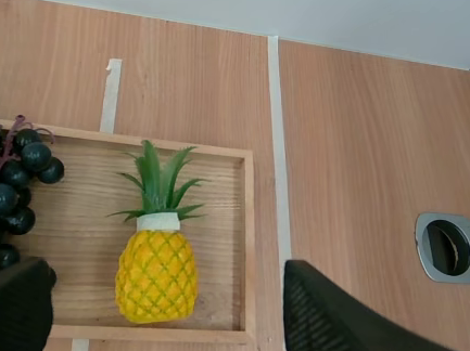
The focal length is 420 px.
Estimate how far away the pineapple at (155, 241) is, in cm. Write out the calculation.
Physical size: about 11.0 cm
Opposite edges: (151, 321), (159, 164)
Apparent size = sqrt((159 - 151)^2 + (321 - 164)^2) = 157 px
Distance from the camera = focal length * physical size / apparent size = 420 * 11.0 / 157 = 29.4 cm
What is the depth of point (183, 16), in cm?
44.0
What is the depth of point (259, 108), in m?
0.43
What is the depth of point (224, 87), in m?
0.42
